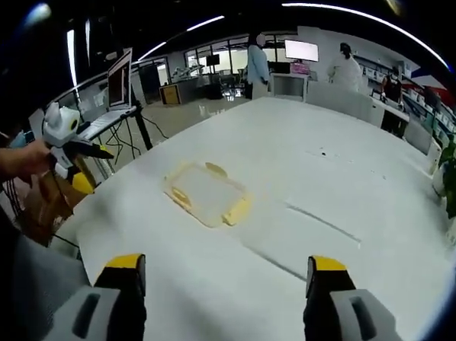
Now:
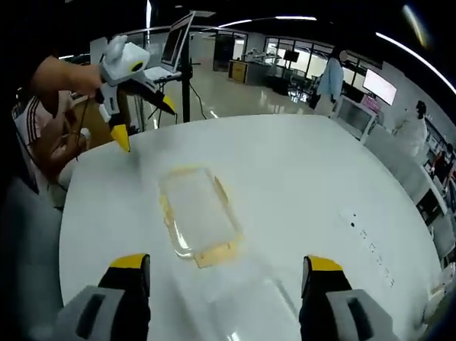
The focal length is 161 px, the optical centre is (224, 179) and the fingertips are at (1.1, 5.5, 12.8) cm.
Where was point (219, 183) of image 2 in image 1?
[213, 165]
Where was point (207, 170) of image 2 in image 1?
[196, 165]
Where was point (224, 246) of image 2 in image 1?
[241, 200]
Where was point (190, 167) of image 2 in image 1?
[185, 166]
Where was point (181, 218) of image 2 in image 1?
[198, 199]
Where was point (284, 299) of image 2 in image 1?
[306, 214]
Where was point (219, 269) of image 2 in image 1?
[246, 217]
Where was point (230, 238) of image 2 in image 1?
[241, 195]
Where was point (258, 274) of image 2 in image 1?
[275, 208]
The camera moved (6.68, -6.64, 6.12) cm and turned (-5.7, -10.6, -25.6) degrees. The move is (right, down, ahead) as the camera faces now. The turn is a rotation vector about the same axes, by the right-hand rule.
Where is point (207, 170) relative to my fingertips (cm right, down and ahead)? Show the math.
Same point in image 1: (196, 165)
Lens distortion: small
With the camera's turn undone = (196, 165) rotated by (5.7, 10.6, 25.6) degrees = (237, 145)
Parallax in x = 237 - 207 = 30 px
Pixels from centre = 237 - 224 = 13 px
Depth = (focal length · move right - pixels from centre · move ahead) / parallax = (161 · 6.68 - 13 · 6.12) / 30 = (1075.48 - 79.56) / 30 = 995.92 / 30 = 33.2 cm
Right of the camera ≈ -3.7 cm
Down from the camera ≈ -2.0 cm
Offset = (right, down, depth) - fingertips = (-3.7, -2.0, 33.2) - (1.1, 5.5, 12.8) = (-4.8, -7.5, 20.4) cm
Between the fingers? no
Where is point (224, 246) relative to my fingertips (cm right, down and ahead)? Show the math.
Same point in image 1: (241, 200)
Lens distortion: too large to triangulate
Depth by eye ≈ 22.7 cm
Right of the camera ≈ 0.0 cm
Down from the camera ≈ 10.0 cm
Offset = (right, down, depth) - fingertips = (0.0, 10.0, 22.7) - (1.1, 5.5, 12.8) = (-1.1, 4.5, 9.9) cm
Between the fingers? no
